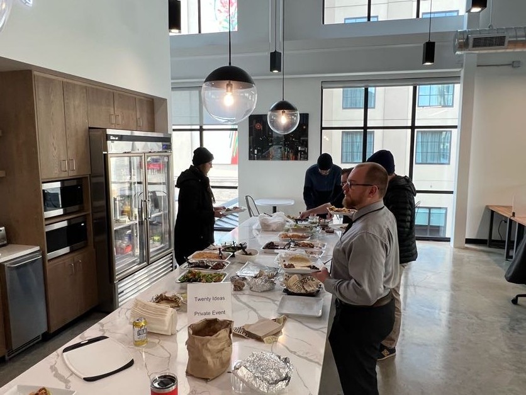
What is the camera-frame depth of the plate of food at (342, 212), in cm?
363.9
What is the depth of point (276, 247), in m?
2.990
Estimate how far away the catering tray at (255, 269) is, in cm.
242.8
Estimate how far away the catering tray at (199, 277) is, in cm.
229.3
